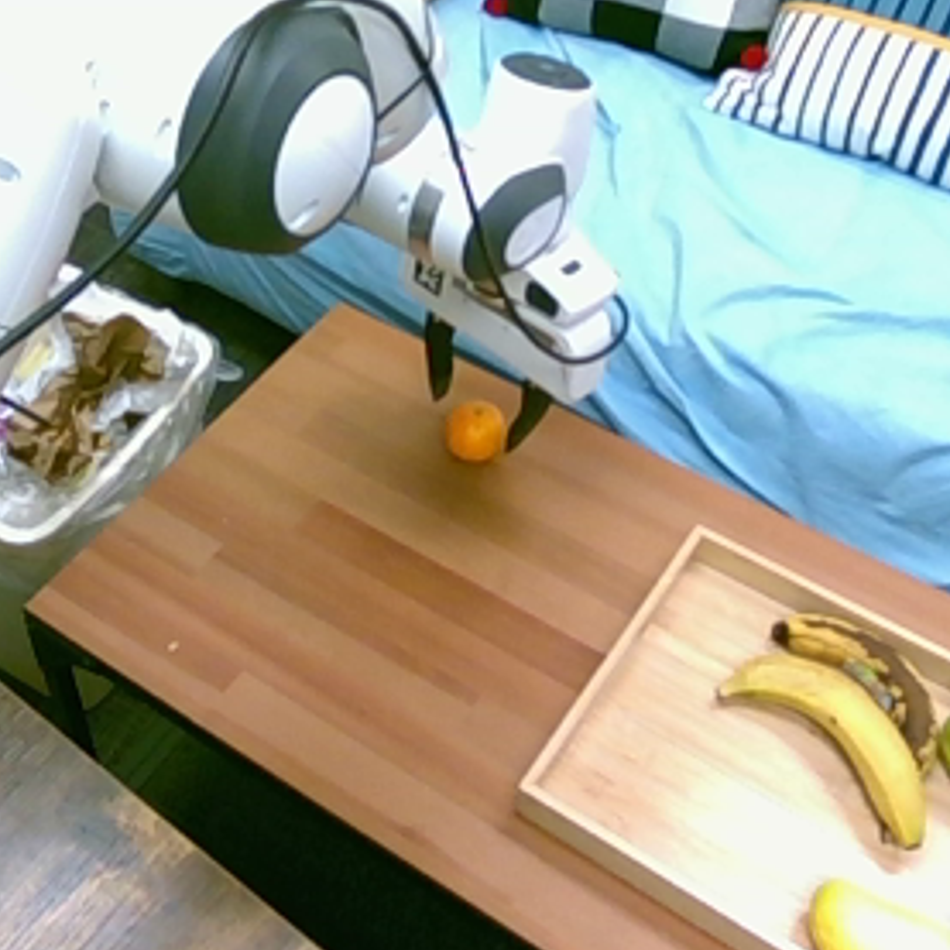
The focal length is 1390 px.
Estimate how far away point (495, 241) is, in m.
0.940
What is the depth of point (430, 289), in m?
1.169
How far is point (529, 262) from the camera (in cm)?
98.3
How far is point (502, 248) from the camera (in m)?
0.945
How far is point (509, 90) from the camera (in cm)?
96.7
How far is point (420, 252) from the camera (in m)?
0.972
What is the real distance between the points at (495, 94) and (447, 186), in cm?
8.5
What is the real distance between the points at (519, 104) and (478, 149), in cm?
4.5
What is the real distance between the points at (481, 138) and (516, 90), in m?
0.043
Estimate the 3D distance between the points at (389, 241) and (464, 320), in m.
0.186
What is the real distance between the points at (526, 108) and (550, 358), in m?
0.219
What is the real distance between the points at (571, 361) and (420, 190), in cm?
20.6
